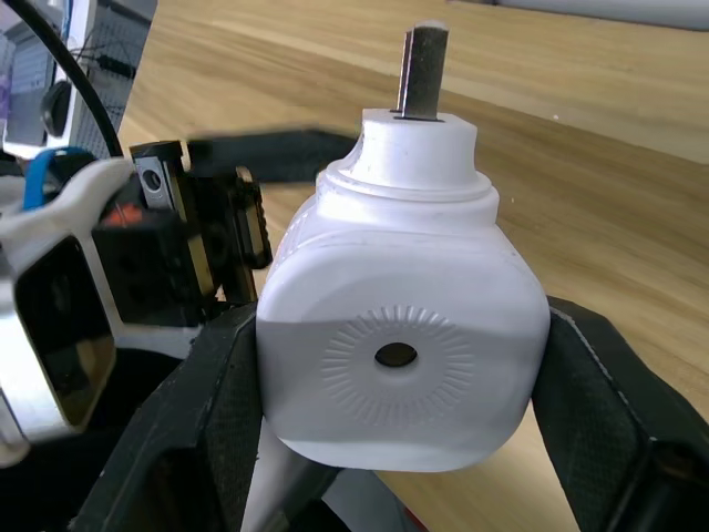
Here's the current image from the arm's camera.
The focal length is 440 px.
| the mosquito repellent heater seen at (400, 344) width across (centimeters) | 5 |
